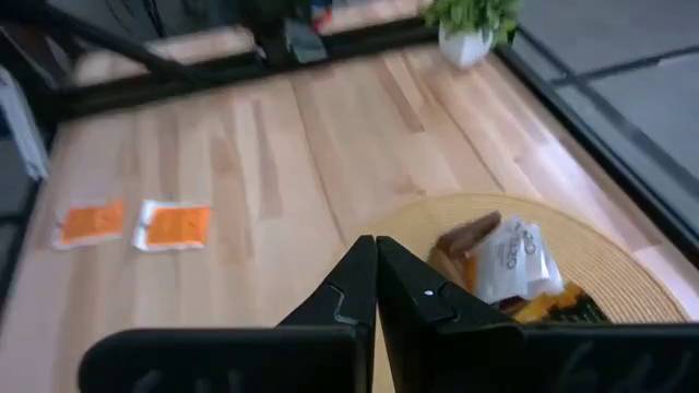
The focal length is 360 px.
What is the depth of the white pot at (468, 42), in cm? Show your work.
True span ≈ 8.1 cm
Edge pixels: (439, 46), (489, 52)
Span in the image = √((489 - 439)² + (52 - 46)²) = 50 px
Distance = focal length × true span / span in the image = 360 × 8.1 / 50 = 58.3 cm
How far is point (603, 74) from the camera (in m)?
1.90
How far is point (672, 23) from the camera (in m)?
2.15
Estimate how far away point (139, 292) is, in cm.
39.0
